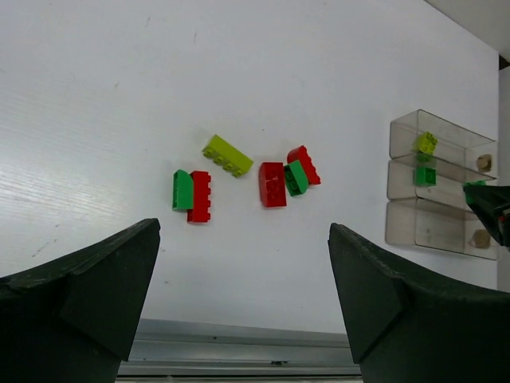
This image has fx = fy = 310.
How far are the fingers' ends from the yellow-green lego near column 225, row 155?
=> 26.6 cm
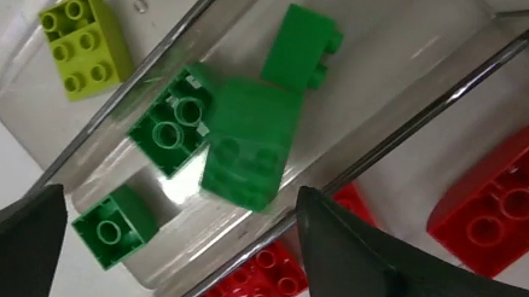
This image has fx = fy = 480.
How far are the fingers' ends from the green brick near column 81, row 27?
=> 12.4 cm
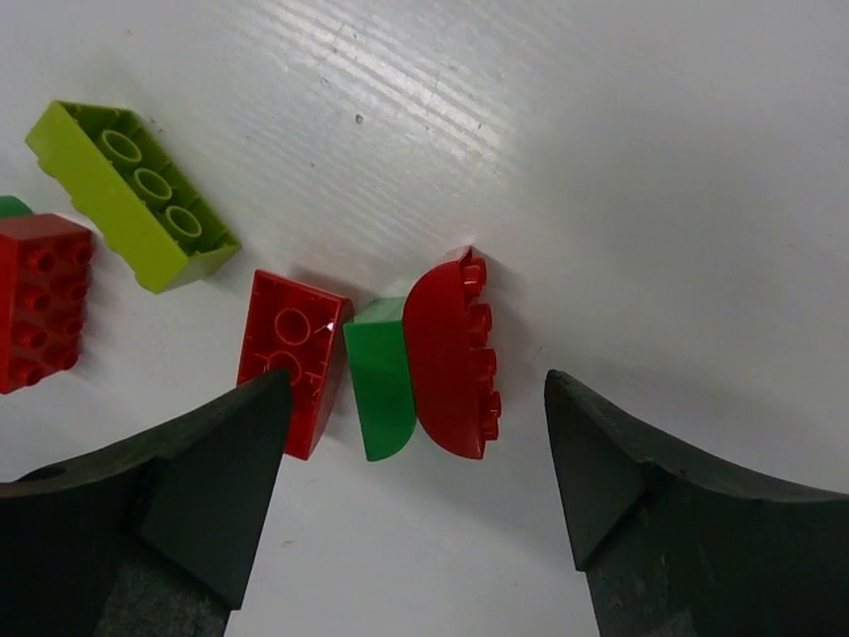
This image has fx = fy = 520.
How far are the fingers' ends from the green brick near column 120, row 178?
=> 11.2 cm
